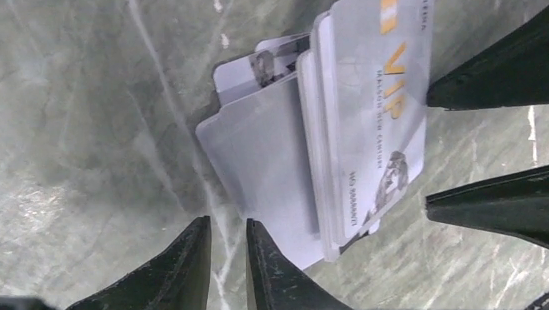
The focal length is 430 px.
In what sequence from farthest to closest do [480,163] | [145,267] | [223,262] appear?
1. [480,163]
2. [223,262]
3. [145,267]

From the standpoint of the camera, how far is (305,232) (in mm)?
167

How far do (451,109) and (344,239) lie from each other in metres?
0.07

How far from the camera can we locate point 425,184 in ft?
0.67

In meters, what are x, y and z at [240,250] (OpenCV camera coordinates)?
(-0.014, 0.039, 0.174)

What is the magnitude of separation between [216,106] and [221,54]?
1.7 centimetres

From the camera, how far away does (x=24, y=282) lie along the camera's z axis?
0.14 meters

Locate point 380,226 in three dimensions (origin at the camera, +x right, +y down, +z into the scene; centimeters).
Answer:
(4.9, 3.4, 20.5)

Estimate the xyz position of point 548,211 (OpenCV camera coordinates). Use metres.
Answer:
(0.077, 0.016, 0.126)

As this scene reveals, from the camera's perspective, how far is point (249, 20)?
0.13 m

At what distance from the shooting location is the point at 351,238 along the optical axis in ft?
0.55

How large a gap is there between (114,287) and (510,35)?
5.63 inches

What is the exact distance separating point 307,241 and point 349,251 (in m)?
0.04

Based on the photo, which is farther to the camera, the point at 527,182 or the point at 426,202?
the point at 426,202

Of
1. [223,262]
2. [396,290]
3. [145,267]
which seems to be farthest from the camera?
[396,290]

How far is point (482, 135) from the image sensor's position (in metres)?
0.20

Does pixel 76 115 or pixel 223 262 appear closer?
pixel 76 115

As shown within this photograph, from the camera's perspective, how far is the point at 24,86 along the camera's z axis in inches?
4.41

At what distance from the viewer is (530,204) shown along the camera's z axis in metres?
0.12

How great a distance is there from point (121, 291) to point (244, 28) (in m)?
0.09

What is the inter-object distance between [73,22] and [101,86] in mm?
18

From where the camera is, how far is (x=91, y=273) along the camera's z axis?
0.15 meters

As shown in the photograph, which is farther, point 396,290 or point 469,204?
point 396,290
